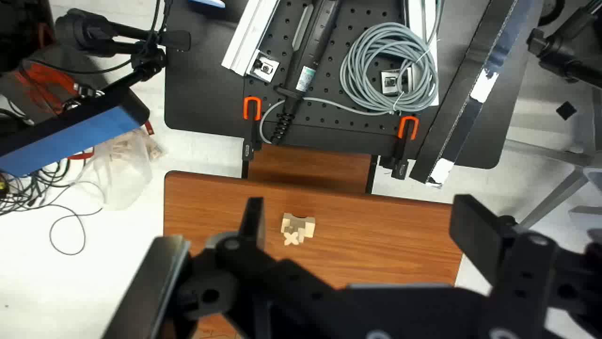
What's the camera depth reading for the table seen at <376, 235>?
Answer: Somewhere near 67.9 cm.
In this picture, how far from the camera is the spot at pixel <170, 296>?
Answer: It's roughly 9.0 cm from the lens.
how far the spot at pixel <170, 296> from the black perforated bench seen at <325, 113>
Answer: Just about 52.3 cm.
